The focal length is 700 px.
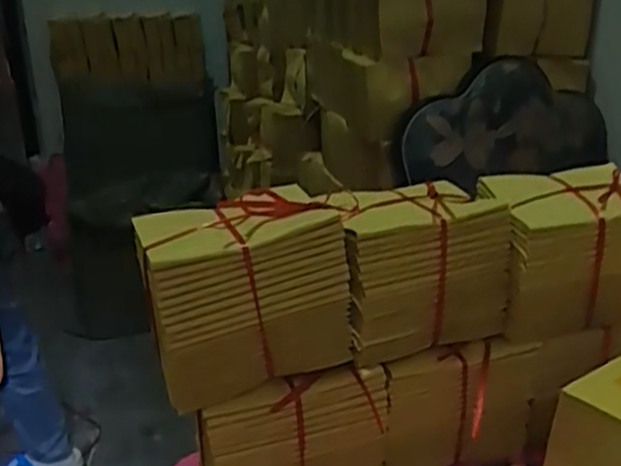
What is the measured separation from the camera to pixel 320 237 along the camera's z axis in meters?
0.572

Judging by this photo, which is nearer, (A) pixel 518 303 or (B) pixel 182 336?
(B) pixel 182 336

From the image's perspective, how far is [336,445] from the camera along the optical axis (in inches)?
24.54

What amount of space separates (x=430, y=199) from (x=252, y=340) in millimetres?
209

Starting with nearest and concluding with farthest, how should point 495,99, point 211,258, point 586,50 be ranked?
point 211,258 → point 495,99 → point 586,50

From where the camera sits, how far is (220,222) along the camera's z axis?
0.586m

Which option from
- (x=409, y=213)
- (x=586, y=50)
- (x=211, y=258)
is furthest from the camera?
(x=586, y=50)

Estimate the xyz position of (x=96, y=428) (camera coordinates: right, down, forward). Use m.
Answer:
(-0.599, 0.548, 1.994)

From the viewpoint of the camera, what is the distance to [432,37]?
1.261 metres

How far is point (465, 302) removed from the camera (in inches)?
24.86

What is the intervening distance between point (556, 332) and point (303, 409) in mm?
260

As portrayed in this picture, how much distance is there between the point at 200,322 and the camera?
56.8 centimetres

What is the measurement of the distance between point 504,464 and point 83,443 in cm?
159.7

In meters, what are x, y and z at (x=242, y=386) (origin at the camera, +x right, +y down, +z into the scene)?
(-0.057, 0.130, 0.594)

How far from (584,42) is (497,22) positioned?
0.757 ft

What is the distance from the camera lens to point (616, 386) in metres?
0.562

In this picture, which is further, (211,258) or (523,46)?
(523,46)

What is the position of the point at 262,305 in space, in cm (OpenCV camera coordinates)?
(-4.0, 5.9, 57.7)

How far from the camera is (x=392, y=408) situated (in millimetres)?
628

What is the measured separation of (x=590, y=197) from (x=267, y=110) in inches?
46.50

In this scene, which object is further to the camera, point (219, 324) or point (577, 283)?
point (577, 283)

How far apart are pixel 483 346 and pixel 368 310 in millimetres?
129

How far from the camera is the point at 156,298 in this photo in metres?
0.554
